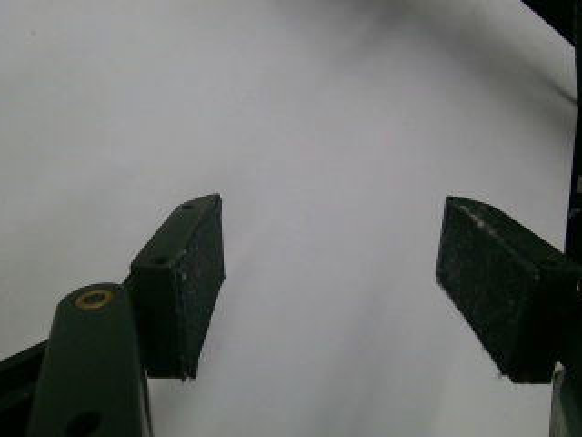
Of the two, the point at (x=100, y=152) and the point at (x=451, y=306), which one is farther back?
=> point at (x=451, y=306)
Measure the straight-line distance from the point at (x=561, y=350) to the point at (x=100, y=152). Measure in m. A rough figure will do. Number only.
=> 0.17
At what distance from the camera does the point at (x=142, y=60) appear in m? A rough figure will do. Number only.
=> 0.19
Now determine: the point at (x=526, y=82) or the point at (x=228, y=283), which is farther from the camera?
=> point at (x=526, y=82)
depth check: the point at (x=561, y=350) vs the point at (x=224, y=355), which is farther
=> point at (x=224, y=355)
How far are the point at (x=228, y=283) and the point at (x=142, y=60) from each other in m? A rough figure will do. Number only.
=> 0.12
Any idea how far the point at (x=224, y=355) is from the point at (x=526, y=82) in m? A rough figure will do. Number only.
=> 0.35
